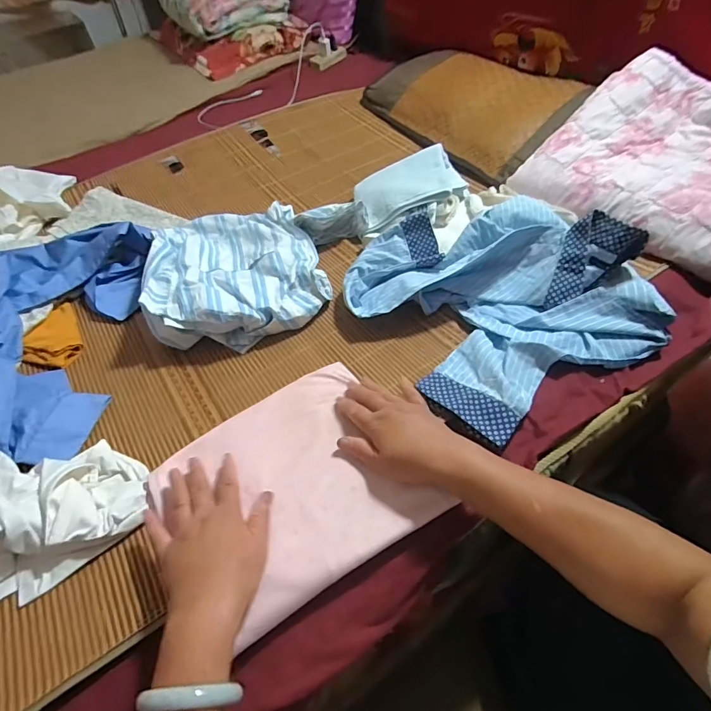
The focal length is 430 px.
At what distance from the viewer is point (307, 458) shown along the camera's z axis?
19.36 inches

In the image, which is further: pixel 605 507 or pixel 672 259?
pixel 672 259

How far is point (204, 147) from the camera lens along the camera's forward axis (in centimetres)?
108.3

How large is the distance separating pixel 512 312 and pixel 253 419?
1.296 feet

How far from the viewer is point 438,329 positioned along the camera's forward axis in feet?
2.119

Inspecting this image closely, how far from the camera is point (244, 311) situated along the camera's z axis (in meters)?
0.610

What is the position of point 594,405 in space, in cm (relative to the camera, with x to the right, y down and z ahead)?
(30.0, 6.3, 54.2)

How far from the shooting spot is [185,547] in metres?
0.395

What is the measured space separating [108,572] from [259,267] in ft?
1.548

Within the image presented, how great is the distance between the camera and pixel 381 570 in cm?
43.1

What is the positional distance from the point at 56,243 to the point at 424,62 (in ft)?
3.390

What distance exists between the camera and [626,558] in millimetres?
345

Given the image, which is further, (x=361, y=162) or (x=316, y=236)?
(x=361, y=162)

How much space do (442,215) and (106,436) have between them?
0.627 metres

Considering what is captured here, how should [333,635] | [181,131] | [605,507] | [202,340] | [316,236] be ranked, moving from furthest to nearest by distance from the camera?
[181,131]
[316,236]
[202,340]
[333,635]
[605,507]

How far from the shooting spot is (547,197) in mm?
779

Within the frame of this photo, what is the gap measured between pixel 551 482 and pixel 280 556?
26.3 centimetres

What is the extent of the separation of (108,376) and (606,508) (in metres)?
0.642

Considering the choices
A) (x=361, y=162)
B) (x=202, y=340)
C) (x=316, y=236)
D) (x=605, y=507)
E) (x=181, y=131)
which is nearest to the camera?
(x=605, y=507)

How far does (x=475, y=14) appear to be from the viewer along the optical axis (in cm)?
111.3

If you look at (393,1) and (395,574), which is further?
(393,1)

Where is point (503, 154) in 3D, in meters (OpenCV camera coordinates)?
(0.304, -0.414, 0.886)

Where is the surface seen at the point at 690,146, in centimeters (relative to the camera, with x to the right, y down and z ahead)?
(58.3, -36.4, 75.2)
